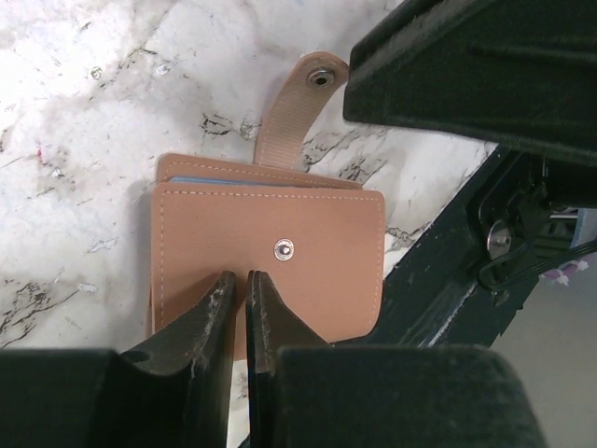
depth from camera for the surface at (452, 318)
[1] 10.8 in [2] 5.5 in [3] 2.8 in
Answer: [1]
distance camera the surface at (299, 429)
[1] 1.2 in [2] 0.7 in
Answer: [1]
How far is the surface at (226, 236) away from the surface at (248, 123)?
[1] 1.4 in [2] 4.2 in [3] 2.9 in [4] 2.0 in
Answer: [4]
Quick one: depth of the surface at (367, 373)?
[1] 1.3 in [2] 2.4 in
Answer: [1]
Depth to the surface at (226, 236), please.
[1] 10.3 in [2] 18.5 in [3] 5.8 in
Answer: [3]
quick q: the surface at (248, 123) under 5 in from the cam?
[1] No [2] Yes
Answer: [1]
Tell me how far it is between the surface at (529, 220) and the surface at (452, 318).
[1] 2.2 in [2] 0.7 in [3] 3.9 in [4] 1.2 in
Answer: [3]
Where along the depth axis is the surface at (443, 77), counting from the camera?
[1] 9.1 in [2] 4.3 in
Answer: [2]
